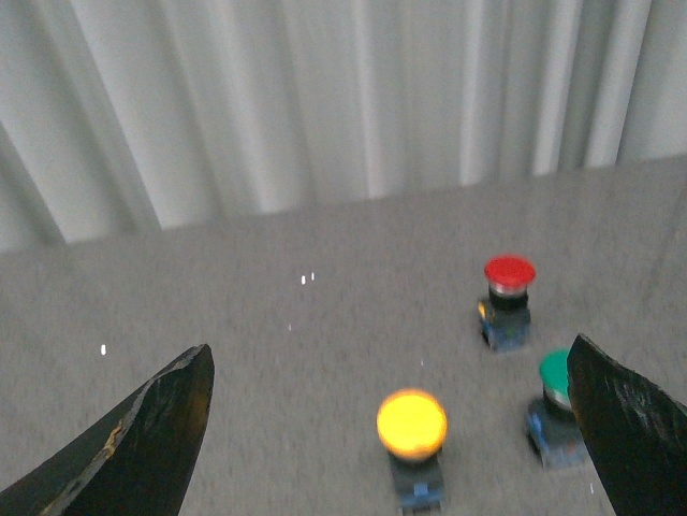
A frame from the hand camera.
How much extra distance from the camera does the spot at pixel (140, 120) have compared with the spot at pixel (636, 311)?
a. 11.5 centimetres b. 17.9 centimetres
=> b
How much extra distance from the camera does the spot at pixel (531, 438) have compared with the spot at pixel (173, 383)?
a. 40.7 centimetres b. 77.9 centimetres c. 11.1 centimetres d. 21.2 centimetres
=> d
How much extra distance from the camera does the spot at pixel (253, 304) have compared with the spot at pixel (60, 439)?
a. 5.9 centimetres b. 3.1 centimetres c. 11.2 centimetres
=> c
